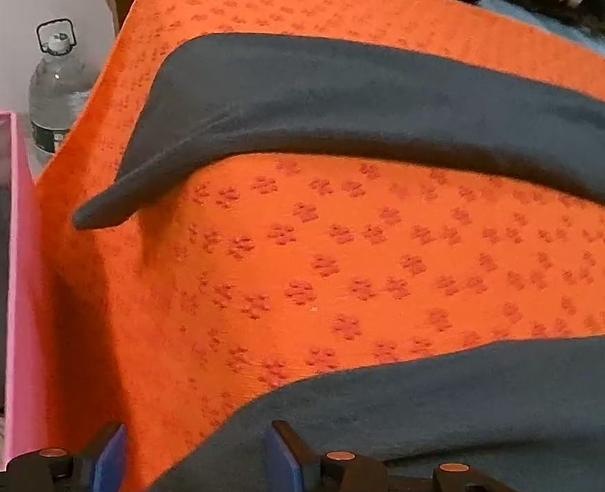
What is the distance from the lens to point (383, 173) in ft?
0.880

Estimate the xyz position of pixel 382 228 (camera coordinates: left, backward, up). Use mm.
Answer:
(-37, -241, 8)

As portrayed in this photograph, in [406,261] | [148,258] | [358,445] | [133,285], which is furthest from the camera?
[133,285]

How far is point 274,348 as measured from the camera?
0.187 m

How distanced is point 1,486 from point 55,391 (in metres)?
0.325

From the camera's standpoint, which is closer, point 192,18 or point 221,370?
point 221,370

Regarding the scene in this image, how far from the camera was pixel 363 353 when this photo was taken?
19.2 centimetres

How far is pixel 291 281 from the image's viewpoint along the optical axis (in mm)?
204

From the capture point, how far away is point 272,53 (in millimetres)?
301

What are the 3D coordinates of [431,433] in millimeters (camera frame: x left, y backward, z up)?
(-47, -168, -63)

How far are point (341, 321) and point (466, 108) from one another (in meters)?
0.190

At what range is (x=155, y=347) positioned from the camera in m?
0.311

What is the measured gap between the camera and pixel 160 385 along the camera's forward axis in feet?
0.995

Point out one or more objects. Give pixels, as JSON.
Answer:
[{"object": "water bottle", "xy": [60, 88]}]

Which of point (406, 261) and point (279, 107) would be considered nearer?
point (406, 261)

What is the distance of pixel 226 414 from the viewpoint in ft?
0.653

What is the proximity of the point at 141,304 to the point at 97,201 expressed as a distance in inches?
3.81

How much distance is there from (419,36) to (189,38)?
0.685ft
